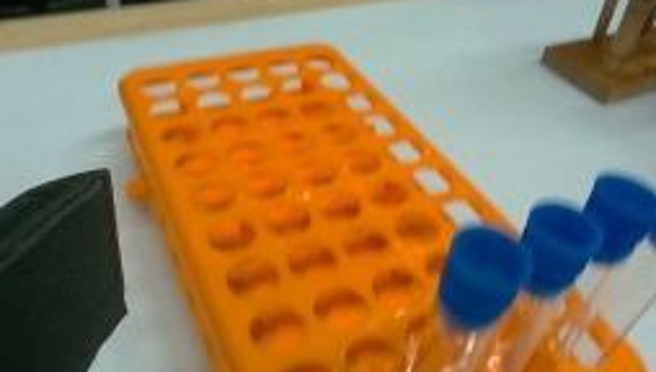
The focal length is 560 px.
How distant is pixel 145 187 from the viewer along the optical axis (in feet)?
0.85

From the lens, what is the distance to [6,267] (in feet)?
0.21

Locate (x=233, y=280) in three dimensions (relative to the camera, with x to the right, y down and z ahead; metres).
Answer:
(-0.032, 0.032, 0.194)

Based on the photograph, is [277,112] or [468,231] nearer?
[468,231]

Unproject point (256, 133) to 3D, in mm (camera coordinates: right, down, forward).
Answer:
(-32, -24, 257)

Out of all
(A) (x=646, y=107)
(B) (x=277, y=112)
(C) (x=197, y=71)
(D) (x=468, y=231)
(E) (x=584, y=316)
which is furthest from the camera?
(A) (x=646, y=107)

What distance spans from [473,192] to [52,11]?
1.93 meters

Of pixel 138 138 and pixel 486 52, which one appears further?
pixel 486 52

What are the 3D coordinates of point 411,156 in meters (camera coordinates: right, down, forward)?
(0.042, -0.015, 0.278)

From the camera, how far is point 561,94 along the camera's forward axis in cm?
40.7

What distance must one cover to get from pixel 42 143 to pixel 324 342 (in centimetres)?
22.4

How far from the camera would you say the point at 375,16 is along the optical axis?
482mm

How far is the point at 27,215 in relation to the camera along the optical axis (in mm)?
73

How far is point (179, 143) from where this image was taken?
10.13 inches

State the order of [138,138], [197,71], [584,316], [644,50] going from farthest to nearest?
[644,50] > [197,71] > [138,138] > [584,316]

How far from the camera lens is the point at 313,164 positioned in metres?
0.24

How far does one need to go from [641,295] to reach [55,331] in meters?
0.15

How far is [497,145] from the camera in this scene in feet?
1.15

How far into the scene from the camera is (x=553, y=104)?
395 millimetres

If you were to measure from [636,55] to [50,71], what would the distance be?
0.43 m

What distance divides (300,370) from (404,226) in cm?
7.7

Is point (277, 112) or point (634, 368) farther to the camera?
point (277, 112)

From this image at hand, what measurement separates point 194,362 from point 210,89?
5.29 inches
